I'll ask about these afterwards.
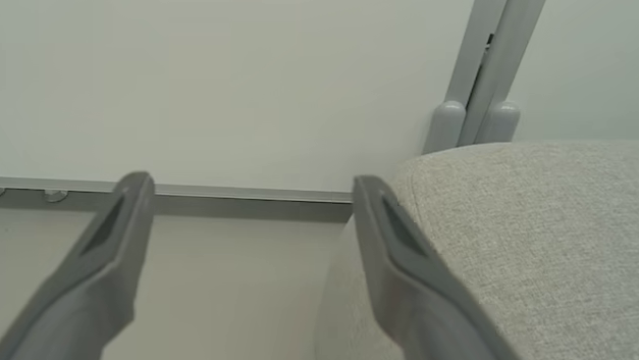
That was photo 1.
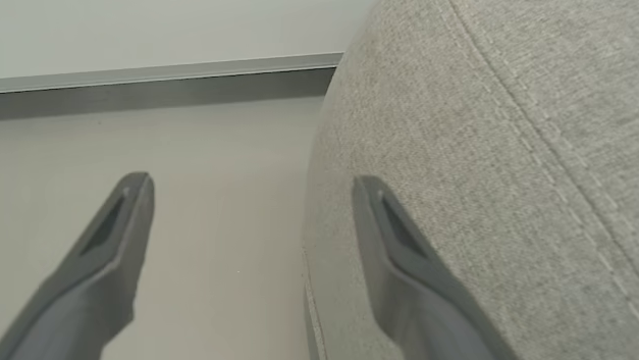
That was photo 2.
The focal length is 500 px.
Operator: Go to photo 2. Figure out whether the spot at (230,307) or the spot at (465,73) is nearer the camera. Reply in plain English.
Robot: Out of the spot at (465,73) and the spot at (230,307), closest to the camera is the spot at (465,73).
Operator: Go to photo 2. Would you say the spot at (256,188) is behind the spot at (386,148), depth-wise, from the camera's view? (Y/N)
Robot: Y
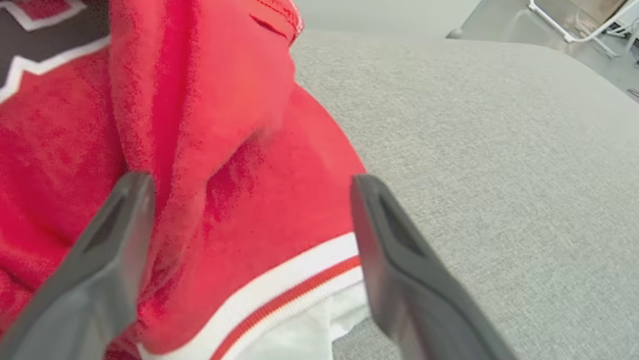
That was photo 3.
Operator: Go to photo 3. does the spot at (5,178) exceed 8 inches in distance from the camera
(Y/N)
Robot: N
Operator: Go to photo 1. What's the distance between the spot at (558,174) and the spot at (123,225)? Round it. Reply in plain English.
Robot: The direct distance between the spot at (558,174) and the spot at (123,225) works out to 13 inches.
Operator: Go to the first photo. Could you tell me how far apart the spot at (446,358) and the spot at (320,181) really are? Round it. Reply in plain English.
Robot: distance from the spot at (446,358) to the spot at (320,181) is roughly 25 inches
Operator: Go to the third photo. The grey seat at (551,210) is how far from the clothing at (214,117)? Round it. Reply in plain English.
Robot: A straight line from the clothing at (214,117) to the grey seat at (551,210) would be 13 inches long.
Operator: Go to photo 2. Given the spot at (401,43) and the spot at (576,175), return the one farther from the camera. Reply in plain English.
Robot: Depth comparison of the spot at (401,43) and the spot at (576,175): the farther is the spot at (401,43).
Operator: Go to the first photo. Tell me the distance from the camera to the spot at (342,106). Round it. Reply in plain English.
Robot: The picture puts the spot at (342,106) at a depth of 25 inches.
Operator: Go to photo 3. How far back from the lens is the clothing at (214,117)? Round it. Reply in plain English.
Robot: The depth of the clothing at (214,117) is 4 inches.
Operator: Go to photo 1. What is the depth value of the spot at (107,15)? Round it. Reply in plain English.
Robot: Relative to the camera, the spot at (107,15) sits at a depth of 21 inches.
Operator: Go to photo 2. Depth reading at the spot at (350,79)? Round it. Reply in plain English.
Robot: The scene depth at the spot at (350,79) is 10 inches.
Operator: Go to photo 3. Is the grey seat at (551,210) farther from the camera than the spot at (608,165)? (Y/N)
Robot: N
